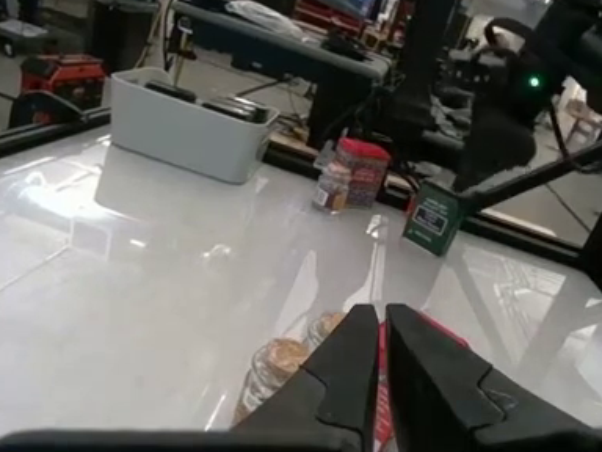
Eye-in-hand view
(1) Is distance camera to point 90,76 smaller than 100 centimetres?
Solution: No
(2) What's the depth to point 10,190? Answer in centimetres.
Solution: 45.3 centimetres
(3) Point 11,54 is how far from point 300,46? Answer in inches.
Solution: 136.3 inches
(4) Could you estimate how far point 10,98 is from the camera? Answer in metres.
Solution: 3.001 metres
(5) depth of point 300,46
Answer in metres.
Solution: 0.967 metres
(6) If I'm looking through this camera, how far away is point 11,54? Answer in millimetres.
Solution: 3660 millimetres
